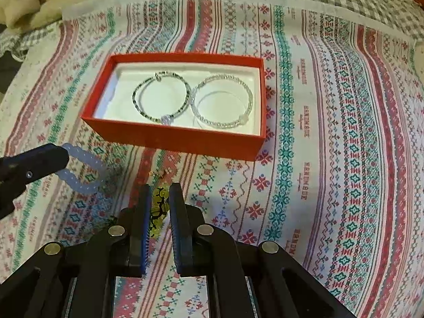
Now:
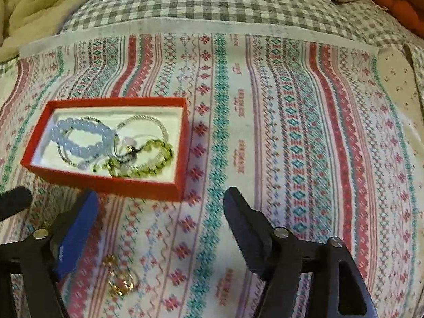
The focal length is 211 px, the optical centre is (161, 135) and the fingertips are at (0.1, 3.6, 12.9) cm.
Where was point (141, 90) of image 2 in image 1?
[207, 51]
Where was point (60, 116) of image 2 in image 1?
[124, 71]
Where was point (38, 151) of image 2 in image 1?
[101, 106]
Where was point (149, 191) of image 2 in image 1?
[227, 148]
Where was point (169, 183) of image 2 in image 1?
[255, 136]
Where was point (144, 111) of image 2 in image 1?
[218, 68]
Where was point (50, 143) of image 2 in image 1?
[115, 97]
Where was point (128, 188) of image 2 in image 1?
[209, 143]
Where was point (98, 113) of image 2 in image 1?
[168, 68]
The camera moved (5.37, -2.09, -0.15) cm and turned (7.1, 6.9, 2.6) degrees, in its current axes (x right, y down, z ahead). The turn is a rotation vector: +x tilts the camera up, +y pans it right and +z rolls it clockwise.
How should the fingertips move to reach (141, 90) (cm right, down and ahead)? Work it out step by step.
Same point in image 1: (207, 51)
Lens distortion: too large to triangulate
Estimated depth: about 29.9 cm
Right of the camera = (x - centre x) * depth / focal length = (141 - 161) * 29.9 / 211 = -2.8 cm
Down from the camera = (y - centre y) * depth / focal length = (90 - 135) * 29.9 / 211 = -6.4 cm
Offset = (right, down, depth) - fingertips = (-2.8, -6.4, 29.9) - (0.1, 3.6, 12.9) = (-2.9, -10.0, 17.0) cm
Would closing now pinch that exact spot? no
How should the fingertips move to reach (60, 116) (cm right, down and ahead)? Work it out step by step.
Same point in image 1: (124, 71)
Lens distortion: too large to triangulate
Estimated depth: about 25.4 cm
Right of the camera: about -13.3 cm
Down from the camera: about -2.4 cm
Offset = (right, down, depth) - fingertips = (-13.3, -2.4, 25.4) - (0.1, 3.6, 12.9) = (-13.4, -6.0, 12.5) cm
Would closing now pinch that exact spot? no
